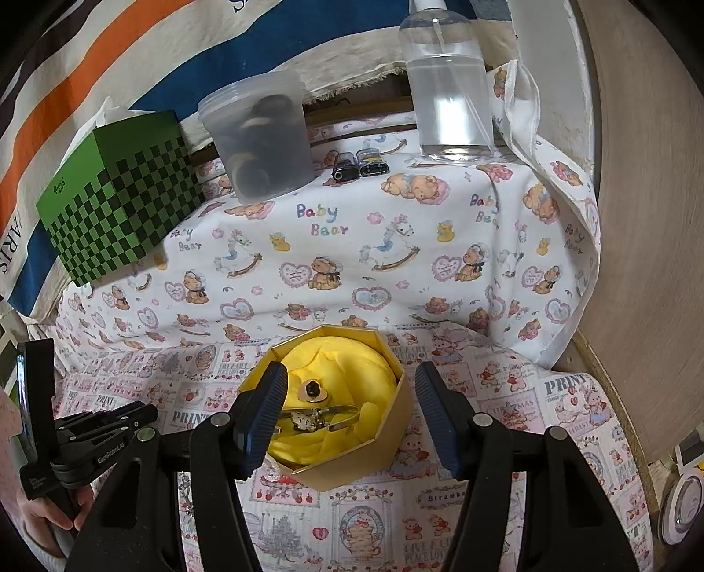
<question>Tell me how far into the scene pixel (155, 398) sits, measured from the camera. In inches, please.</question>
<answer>9.1 inches</answer>
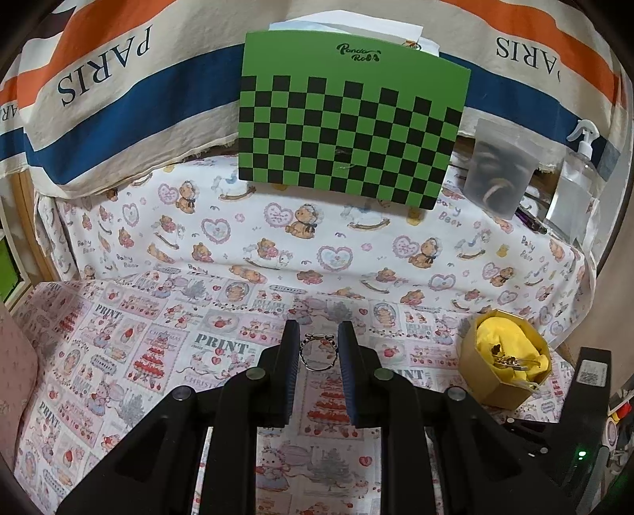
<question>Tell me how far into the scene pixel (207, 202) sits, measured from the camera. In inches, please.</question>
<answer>9.1 inches</answer>
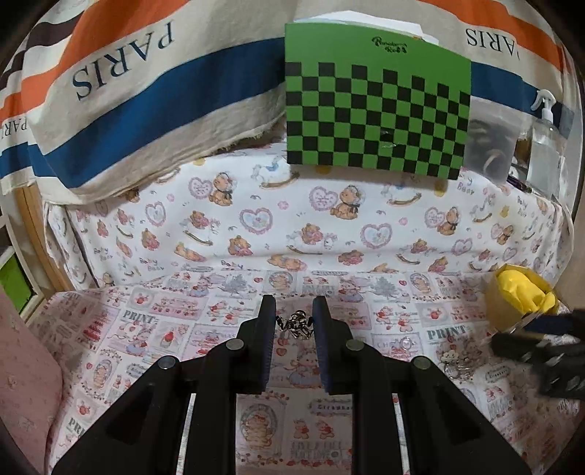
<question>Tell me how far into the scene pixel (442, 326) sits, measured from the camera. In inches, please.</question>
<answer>7.5 inches</answer>
